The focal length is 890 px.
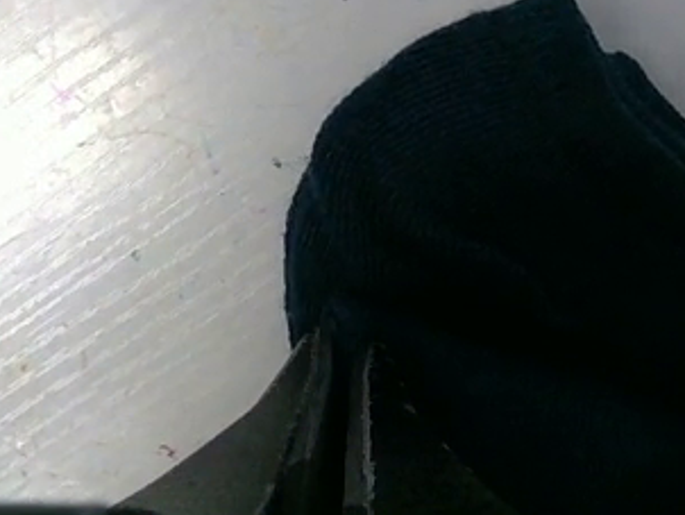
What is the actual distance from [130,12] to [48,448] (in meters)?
0.079

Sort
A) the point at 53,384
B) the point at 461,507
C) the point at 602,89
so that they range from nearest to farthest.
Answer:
the point at 461,507 < the point at 602,89 < the point at 53,384

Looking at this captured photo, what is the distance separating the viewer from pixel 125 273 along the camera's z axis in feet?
0.522

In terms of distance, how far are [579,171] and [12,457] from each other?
11.3 cm

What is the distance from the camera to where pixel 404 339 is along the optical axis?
14.8 cm

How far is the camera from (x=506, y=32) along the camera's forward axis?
0.140 meters

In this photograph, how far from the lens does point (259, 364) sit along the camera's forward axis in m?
0.163

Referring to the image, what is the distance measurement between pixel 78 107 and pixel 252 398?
0.060m

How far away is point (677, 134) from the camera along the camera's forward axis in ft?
0.485

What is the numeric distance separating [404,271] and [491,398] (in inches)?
1.00

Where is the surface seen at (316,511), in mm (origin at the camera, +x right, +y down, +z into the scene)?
(-2, 23, 82)

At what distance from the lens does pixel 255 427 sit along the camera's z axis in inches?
4.06

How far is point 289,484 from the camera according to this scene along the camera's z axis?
8.6 cm

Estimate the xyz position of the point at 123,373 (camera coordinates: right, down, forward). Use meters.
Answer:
(-0.039, 0.021, 0.162)

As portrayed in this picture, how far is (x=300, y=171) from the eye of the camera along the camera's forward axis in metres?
0.156

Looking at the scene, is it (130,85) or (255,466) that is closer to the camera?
(255,466)

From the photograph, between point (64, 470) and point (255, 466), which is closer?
point (255, 466)

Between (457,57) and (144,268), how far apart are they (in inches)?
2.58

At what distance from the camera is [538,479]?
146 mm

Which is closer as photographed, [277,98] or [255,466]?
[255,466]

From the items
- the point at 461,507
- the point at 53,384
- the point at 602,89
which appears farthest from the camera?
the point at 53,384

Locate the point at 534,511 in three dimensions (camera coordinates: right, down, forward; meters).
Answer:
(0.032, 0.042, 0.146)

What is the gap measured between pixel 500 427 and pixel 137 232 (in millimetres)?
71
